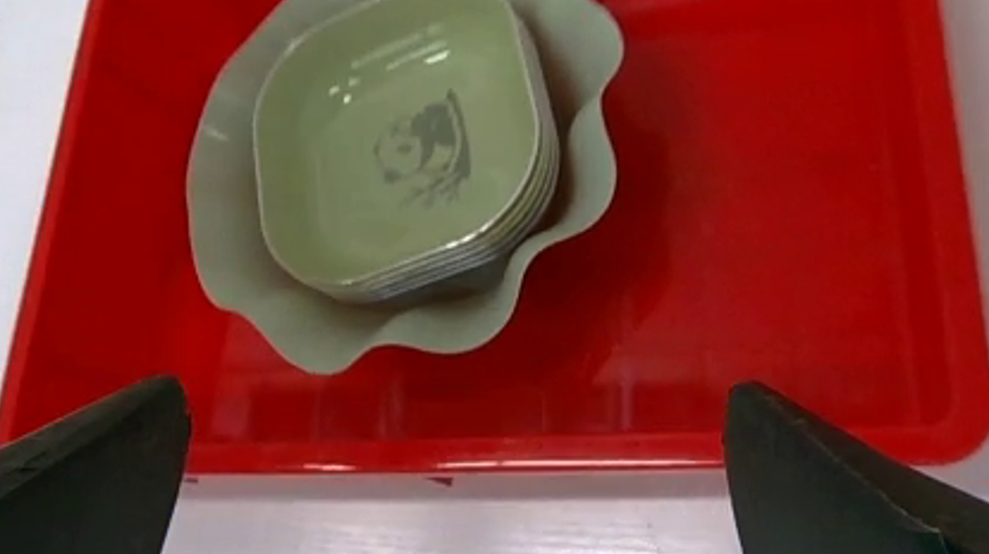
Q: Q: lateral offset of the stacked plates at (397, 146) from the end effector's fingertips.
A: left 1.6 inches
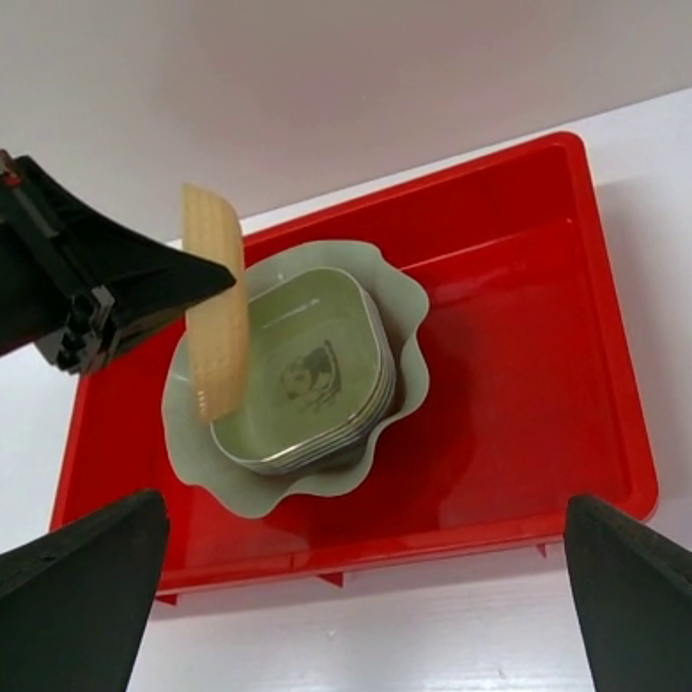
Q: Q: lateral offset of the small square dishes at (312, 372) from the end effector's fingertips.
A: left 2.2 inches
